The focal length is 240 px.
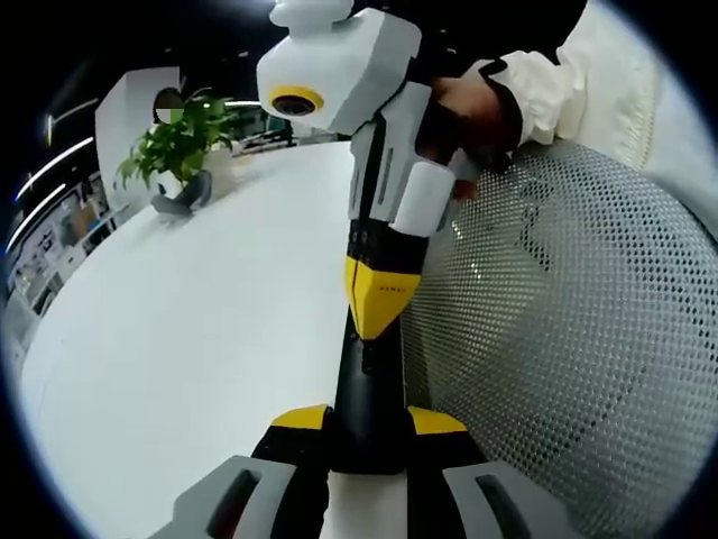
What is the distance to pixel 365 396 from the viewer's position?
0.105m

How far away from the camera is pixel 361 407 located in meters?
0.102

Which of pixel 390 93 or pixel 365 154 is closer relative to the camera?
pixel 390 93

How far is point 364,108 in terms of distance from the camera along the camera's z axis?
3.53 inches

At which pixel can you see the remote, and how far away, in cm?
(370, 387), 10.7 cm

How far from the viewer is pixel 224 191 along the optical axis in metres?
0.509

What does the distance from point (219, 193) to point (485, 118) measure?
634 mm

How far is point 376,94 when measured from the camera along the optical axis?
0.253ft

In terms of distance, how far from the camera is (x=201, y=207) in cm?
44.2

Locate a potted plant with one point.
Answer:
[174,157]

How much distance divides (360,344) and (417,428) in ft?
0.178

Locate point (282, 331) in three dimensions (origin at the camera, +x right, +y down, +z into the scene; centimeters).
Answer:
(-6.7, 3.3, 16.8)

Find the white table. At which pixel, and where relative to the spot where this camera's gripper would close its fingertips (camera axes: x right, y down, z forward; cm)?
[191, 337], offset (-15.5, -0.8, 3.6)

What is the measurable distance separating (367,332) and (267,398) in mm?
79

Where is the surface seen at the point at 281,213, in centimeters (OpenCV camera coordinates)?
(-14.4, -11.9, 34.5)

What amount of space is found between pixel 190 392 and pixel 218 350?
4.2 cm

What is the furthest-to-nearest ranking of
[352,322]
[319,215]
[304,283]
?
[319,215], [304,283], [352,322]

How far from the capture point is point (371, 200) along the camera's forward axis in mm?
119

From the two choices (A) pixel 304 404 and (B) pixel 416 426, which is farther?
(A) pixel 304 404

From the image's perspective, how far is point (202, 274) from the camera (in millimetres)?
230
